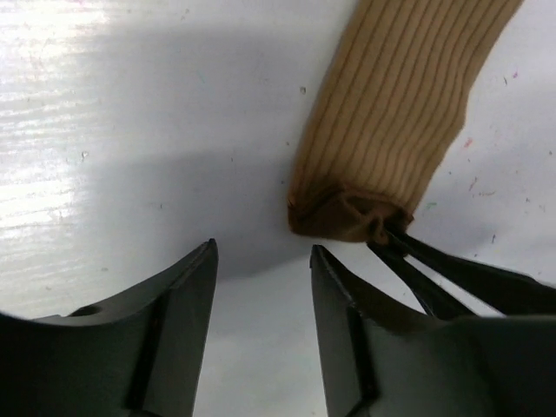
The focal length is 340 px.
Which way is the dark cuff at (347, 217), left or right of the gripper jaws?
right

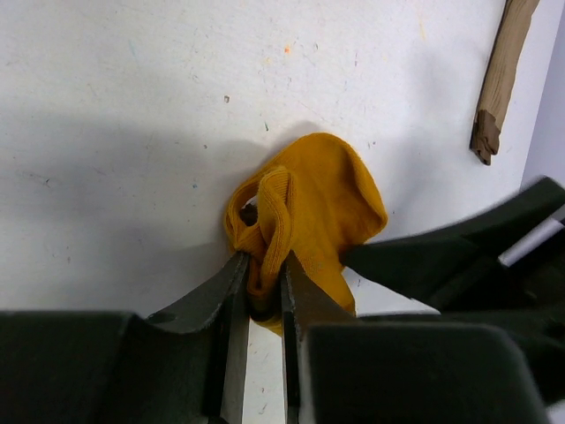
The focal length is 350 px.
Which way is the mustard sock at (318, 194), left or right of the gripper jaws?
right

